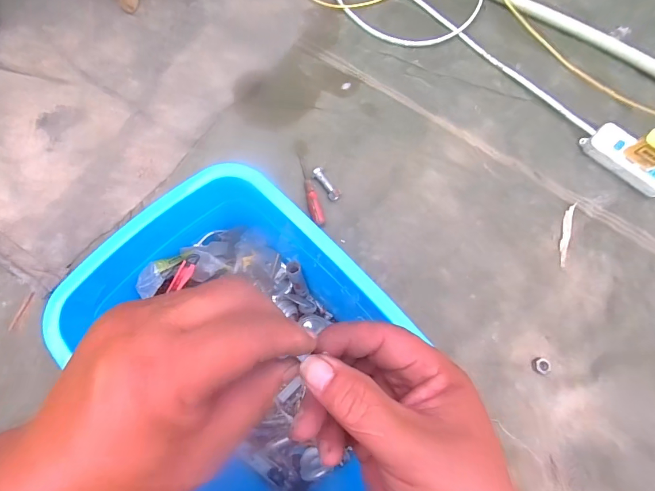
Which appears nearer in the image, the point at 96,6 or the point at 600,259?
the point at 600,259

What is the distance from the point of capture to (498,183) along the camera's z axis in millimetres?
654

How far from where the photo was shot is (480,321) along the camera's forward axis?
1.975ft

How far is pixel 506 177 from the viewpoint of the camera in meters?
0.658

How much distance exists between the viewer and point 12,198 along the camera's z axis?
596mm

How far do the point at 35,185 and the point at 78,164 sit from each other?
0.075 meters

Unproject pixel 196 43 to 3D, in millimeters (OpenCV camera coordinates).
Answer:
(-240, -370, 686)

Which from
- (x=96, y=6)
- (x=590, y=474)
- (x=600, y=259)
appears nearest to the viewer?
(x=590, y=474)

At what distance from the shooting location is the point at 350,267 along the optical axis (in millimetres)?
422

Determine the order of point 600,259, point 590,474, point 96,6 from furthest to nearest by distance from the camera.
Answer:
point 96,6 → point 600,259 → point 590,474

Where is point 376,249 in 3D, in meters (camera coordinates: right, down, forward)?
(0.077, 0.006, 0.625)

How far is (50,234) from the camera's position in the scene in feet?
1.923

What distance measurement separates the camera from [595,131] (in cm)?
66.6

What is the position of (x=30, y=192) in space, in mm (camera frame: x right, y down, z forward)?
(-491, -88, 599)

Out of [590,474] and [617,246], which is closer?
[590,474]

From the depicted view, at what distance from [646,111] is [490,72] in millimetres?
242

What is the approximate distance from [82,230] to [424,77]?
0.635 m

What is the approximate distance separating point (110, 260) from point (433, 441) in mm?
357

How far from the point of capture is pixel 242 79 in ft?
2.189

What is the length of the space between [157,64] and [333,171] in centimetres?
37.8

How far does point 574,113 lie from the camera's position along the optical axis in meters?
0.684

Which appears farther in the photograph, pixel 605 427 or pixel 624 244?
pixel 624 244

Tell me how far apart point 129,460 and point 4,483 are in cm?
5.7
